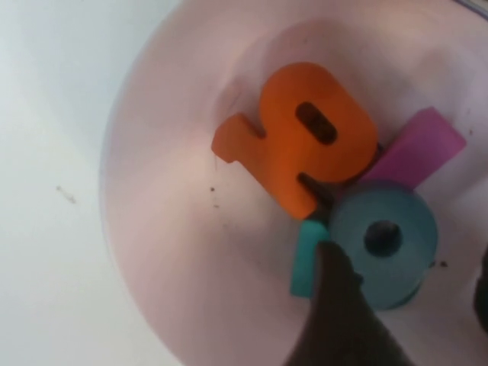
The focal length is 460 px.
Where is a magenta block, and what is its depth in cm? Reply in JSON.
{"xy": [419, 149], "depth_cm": 12.5}
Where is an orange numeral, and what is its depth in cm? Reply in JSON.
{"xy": [297, 136], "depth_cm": 13.0}
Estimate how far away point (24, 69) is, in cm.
15.9
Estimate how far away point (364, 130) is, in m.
0.127
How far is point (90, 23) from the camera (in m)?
0.150
